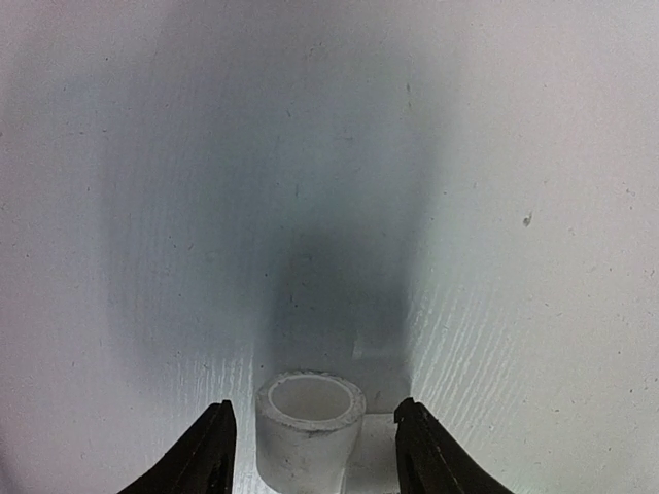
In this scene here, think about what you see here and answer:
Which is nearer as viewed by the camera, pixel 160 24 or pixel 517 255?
pixel 160 24

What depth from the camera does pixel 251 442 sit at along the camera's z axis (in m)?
0.122

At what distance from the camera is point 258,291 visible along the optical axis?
0.360ft

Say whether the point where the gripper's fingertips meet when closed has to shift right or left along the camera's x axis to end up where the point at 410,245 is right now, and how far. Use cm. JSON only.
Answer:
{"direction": "right", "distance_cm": 2.8}

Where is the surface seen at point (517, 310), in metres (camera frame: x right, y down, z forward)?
(0.075, 0.027, 0.118)

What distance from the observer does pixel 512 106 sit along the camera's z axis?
10.3 centimetres

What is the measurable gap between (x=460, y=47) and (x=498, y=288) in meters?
0.085

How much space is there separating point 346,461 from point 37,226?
13.3cm

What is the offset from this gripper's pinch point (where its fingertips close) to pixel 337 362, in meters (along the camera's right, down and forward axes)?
(0.005, -0.009, 0.023)

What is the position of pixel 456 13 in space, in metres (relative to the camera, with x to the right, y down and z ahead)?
(0.046, -0.077, 0.096)

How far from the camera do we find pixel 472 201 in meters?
0.109

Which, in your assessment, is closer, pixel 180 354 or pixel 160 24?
pixel 160 24

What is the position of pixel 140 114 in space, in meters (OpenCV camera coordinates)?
(-0.057, -0.040, 0.096)

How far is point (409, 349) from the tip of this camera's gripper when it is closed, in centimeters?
4.1

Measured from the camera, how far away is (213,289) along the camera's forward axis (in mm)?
109

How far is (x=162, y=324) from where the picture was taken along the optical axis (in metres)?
0.110

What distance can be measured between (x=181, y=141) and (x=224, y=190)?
0.82 inches

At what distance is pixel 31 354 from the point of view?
0.360 ft

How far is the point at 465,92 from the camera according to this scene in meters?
0.101

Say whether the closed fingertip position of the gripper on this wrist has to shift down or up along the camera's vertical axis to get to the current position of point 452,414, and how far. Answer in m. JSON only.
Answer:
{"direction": "down", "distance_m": 0.020}

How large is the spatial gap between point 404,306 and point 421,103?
66mm

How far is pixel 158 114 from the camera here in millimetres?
97

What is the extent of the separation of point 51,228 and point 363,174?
11.1 centimetres

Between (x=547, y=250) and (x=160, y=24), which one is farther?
(x=547, y=250)

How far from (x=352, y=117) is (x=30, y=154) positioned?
0.381 ft
